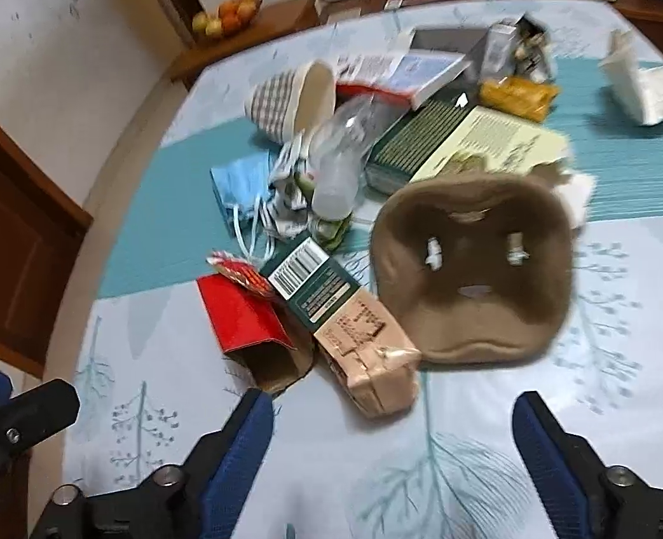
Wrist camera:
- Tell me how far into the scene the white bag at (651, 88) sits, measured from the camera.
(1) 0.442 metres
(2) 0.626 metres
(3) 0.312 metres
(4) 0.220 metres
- 4
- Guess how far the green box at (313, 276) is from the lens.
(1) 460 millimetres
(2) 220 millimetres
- 2
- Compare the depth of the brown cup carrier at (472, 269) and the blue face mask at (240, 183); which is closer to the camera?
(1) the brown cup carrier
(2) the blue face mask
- 1
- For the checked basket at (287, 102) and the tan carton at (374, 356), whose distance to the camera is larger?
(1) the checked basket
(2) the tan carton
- 1
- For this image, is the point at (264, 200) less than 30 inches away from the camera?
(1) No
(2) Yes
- 2
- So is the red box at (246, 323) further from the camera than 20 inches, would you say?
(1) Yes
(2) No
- 2
